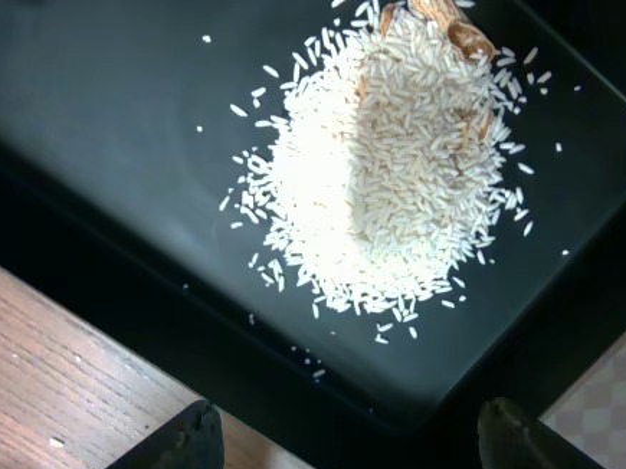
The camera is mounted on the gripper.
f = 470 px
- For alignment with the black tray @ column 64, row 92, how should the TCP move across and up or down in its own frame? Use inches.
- The sideways and vertical offset from the gripper's axis to the black tray @ column 64, row 92 is 4.2 inches left and 2.0 inches up.
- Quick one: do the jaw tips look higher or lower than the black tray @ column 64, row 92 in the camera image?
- In the camera image, the jaw tips appear lower than the black tray @ column 64, row 92.
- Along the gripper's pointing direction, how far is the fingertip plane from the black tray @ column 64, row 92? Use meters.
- The fingertips would come level with the black tray @ column 64, row 92 after a forward move of 0.115 meters.
